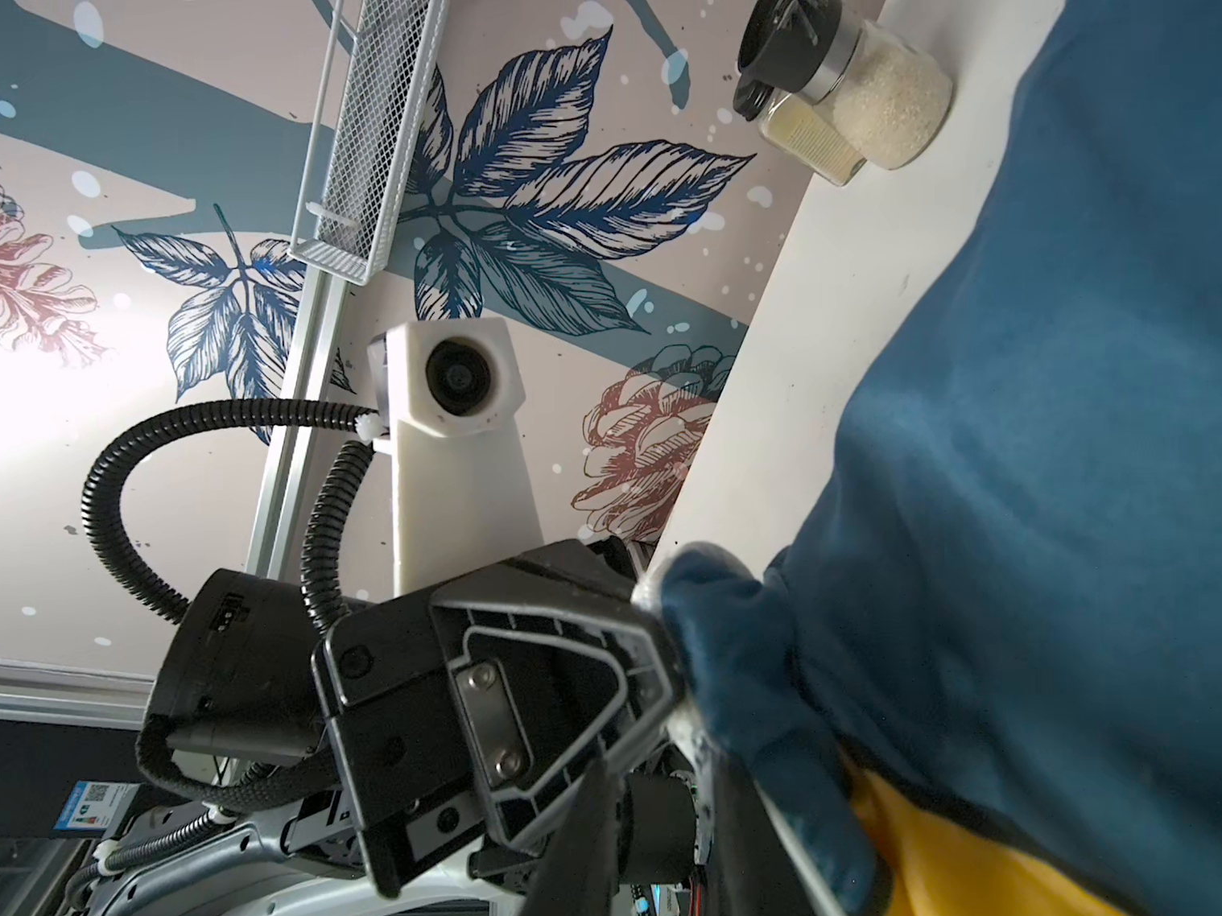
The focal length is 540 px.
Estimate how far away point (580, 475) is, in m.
0.627
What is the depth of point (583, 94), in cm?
49.4
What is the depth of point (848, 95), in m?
0.344
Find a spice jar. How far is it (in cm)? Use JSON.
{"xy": [777, 111], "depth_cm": 38.8}
